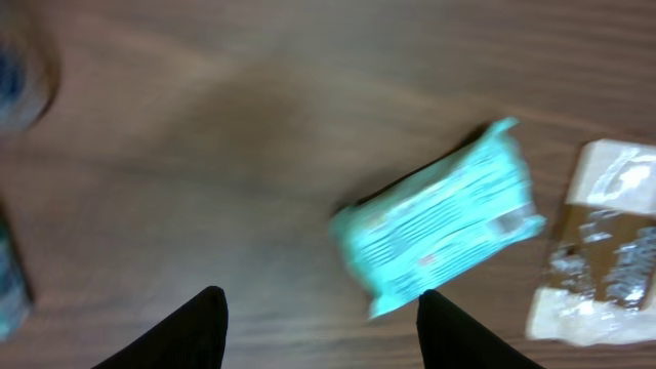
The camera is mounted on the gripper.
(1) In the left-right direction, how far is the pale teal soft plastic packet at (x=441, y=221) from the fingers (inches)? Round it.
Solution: 3 in to the right.
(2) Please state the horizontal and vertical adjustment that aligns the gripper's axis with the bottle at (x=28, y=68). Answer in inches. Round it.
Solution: 6 in to the left, 2 in up.
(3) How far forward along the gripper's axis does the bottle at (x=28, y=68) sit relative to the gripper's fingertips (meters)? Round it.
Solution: 0.11 m.
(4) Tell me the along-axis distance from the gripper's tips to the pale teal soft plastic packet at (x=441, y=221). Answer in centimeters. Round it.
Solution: 10 cm.
